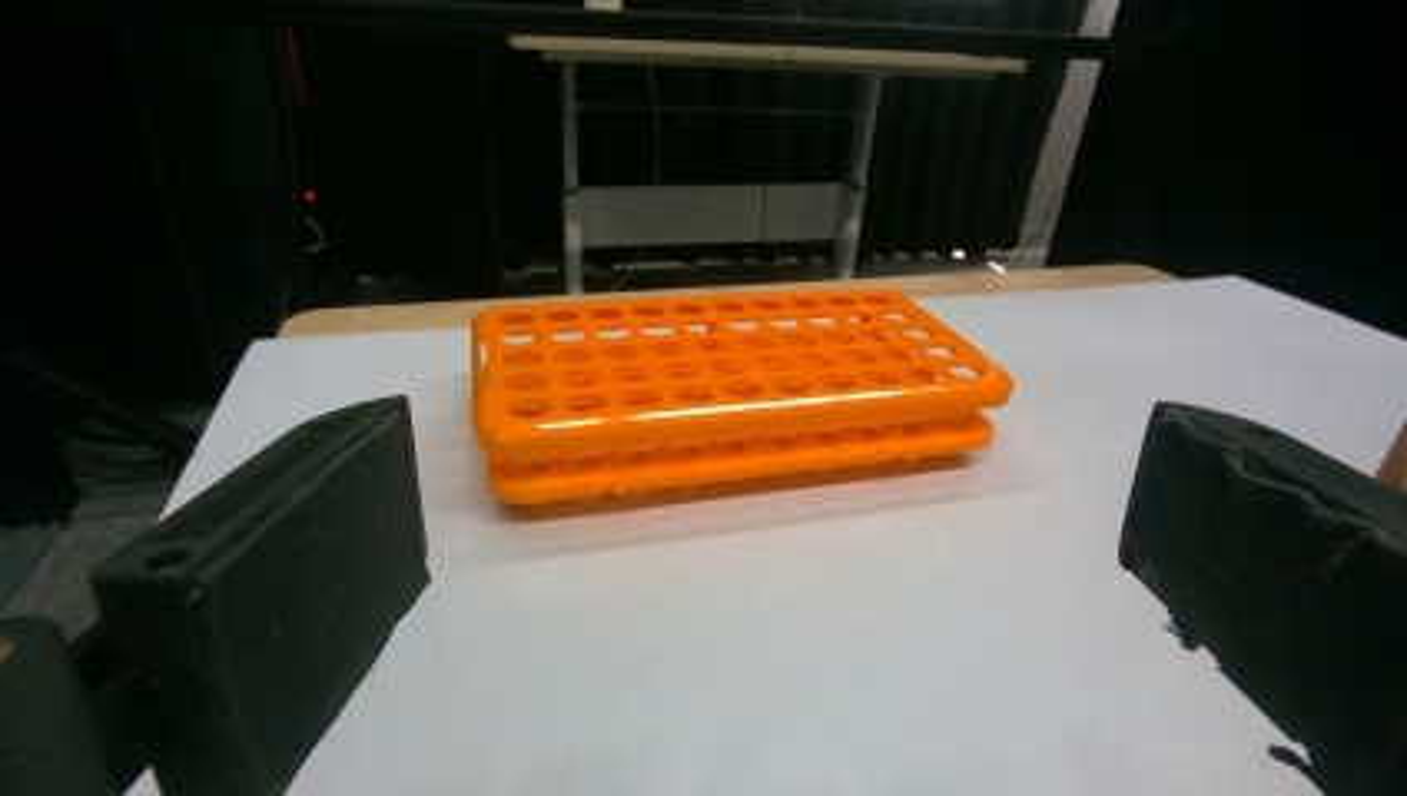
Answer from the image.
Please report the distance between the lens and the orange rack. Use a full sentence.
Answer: The z-distance from the camera to the orange rack is 31.9 cm.
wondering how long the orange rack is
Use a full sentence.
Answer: At its longest, the orange rack measures roughly 24.5 cm.
